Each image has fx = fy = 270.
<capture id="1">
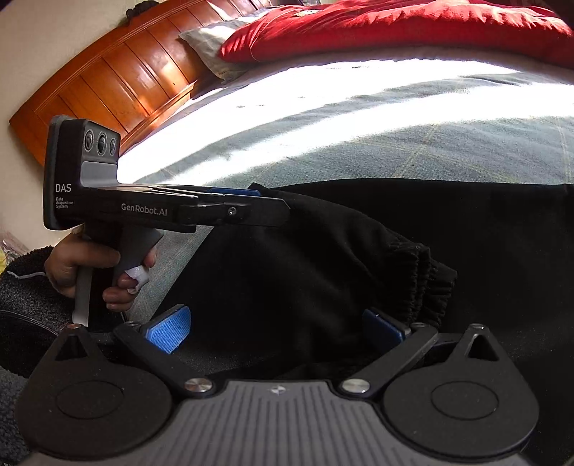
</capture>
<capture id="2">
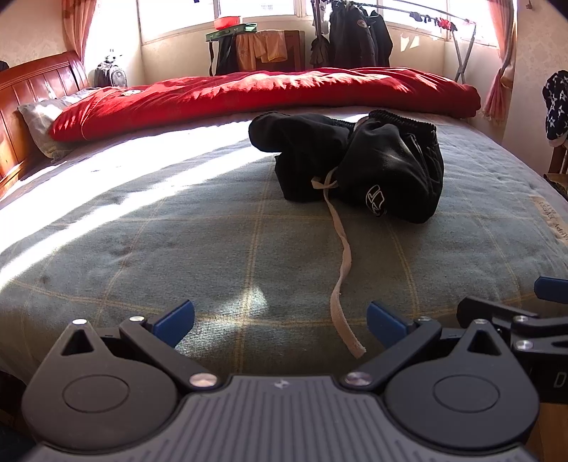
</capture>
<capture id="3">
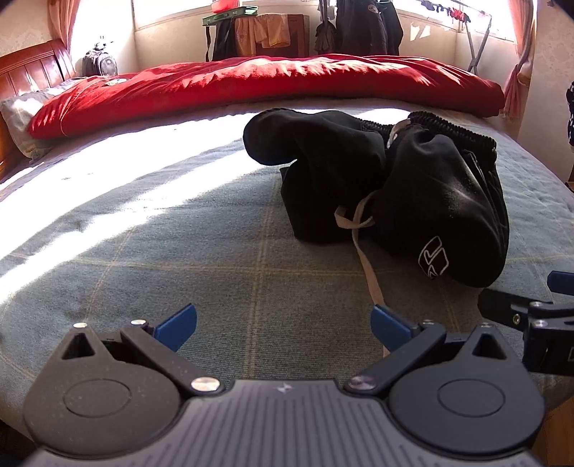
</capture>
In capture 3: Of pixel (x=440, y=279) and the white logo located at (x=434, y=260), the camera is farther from pixel (x=440, y=279).
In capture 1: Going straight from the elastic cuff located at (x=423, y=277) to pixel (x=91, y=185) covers 9.0 inches.
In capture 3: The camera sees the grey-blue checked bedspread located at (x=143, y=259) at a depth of 9.4 inches.
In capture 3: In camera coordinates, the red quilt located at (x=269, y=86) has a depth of 25.0 inches.
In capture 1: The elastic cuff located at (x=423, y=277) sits 5.3 inches from the camera.
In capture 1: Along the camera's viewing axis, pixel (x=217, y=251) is 10.1 inches out.
